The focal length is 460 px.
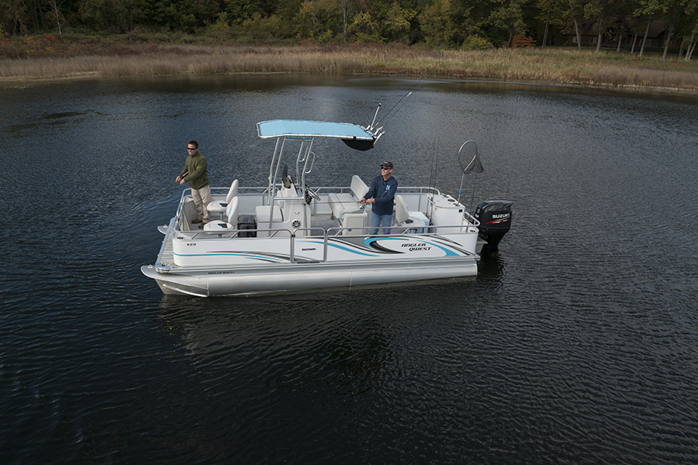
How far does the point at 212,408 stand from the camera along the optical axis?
21.5 ft

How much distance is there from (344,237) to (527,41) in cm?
6331

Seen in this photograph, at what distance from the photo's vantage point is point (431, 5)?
6669 centimetres

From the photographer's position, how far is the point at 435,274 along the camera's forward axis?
9812 millimetres

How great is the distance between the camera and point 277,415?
6.50 metres

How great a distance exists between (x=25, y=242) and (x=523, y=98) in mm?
32105

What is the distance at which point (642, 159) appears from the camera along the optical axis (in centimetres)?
1991

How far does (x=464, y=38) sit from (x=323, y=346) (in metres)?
64.0

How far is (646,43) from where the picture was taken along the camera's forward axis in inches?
2751

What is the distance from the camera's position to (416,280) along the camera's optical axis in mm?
9852

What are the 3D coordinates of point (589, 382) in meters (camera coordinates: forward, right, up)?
(7.40, 3.90, -2.44)

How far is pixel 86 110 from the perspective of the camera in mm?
26531

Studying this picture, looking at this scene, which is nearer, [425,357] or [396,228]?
[425,357]

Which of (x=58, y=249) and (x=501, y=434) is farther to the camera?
(x=58, y=249)

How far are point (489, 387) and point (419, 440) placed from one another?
1644 mm

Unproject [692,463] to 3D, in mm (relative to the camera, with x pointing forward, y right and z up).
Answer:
(6043, 4554, -3061)

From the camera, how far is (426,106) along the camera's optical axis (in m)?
29.3

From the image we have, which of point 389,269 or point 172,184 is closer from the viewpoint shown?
point 389,269

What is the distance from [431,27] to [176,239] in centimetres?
6452

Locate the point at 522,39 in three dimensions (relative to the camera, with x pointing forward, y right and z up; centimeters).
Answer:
(5997, 2282, 2538)

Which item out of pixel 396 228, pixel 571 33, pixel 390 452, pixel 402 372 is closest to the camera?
pixel 390 452

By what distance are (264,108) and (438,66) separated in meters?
22.7

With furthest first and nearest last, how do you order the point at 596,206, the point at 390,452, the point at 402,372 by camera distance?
1. the point at 596,206
2. the point at 402,372
3. the point at 390,452
